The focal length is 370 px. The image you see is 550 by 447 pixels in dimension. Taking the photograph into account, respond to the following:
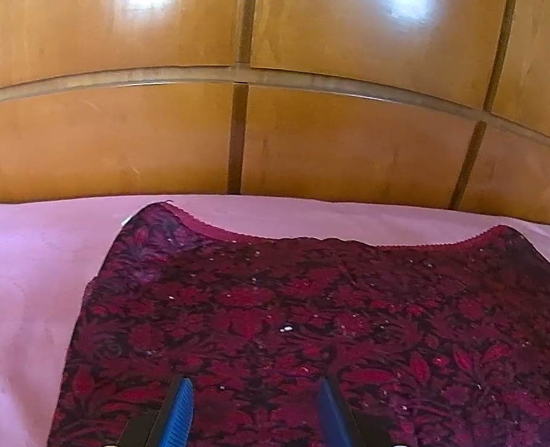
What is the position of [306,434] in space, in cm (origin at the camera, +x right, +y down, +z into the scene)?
(1.4, 8.5, 13.3)

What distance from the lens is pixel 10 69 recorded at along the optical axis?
36.1 centimetres

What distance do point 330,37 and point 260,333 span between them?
0.399 m

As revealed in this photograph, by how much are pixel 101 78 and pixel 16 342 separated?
0.330 m

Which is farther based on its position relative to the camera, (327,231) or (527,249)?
(327,231)

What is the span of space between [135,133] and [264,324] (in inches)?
14.54

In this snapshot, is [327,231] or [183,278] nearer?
[183,278]

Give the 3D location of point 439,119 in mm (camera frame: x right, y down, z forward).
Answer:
(251, -171, 520)

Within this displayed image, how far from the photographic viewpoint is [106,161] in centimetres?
46.8

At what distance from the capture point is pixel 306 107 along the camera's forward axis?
1.581 feet

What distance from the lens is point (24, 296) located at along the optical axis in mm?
270

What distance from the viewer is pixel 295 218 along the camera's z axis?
0.454 m

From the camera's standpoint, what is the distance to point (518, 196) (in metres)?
0.631

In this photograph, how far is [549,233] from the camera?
23.30 inches

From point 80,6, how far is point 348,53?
1.113 feet

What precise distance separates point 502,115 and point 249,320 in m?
0.579

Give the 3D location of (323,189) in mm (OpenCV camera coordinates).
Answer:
(73, -52, 554)

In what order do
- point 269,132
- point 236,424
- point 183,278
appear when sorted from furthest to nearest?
point 269,132 > point 183,278 > point 236,424

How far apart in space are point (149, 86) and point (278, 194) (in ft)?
0.787

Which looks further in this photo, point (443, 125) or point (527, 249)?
point (443, 125)

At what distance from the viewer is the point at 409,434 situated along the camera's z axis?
133mm

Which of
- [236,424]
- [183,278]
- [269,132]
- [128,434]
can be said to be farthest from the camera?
[269,132]

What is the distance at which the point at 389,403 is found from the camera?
5.75 inches
